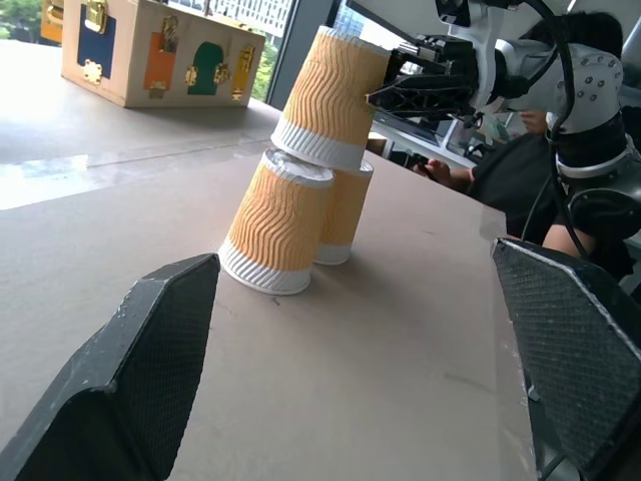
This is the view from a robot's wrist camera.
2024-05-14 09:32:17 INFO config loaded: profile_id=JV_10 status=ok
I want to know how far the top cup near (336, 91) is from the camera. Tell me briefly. Its depth is about 0.278 m.
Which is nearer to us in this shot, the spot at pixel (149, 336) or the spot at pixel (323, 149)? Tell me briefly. The spot at pixel (149, 336) sits closer.
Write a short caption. A robot arm stacks paper cups into a small pyramid.
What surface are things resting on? A grey-brown tabletop
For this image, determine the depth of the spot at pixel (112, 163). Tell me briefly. It's 0.383 m away.
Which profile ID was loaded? The profile ID is JV_10.
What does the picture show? A robot arm holds an upside-down paper cup on top of two others, with a box covered in latches behind them and dark gripper fingers in the foreground.
